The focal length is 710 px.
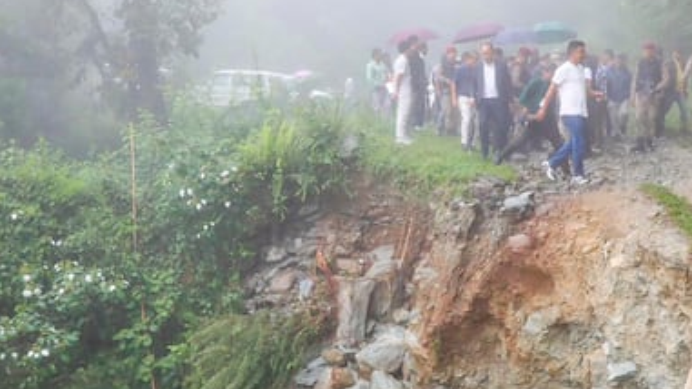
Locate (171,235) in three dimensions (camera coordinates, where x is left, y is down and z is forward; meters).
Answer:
(2.58, 0.65, 11.17)

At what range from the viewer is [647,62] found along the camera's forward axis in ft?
41.1

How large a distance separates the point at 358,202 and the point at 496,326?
11.5ft

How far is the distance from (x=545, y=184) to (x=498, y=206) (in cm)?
112

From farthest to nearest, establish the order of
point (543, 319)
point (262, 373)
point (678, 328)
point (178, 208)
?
point (178, 208), point (262, 373), point (543, 319), point (678, 328)

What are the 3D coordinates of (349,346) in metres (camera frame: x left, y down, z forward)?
(-0.06, 1.97, 9.11)

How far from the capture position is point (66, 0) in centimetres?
2240

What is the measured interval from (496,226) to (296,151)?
3.46 meters

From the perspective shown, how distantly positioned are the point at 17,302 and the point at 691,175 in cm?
940

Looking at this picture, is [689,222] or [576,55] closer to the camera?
[689,222]

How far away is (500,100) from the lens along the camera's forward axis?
36.3ft

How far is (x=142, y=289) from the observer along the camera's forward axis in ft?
34.5

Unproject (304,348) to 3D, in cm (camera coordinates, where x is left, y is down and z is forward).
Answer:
(54, 206, 947)

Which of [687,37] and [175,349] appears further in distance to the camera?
[687,37]

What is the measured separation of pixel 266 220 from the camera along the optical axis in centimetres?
1088

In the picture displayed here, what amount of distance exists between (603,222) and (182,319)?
6103 mm

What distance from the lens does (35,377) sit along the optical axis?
9629 millimetres

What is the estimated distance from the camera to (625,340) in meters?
6.60

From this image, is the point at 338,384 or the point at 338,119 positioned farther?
the point at 338,119

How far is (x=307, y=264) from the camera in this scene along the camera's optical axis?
411 inches

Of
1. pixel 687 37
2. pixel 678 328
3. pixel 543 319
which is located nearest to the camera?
pixel 678 328

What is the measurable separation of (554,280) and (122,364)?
607cm

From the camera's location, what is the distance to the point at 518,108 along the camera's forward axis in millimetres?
12352
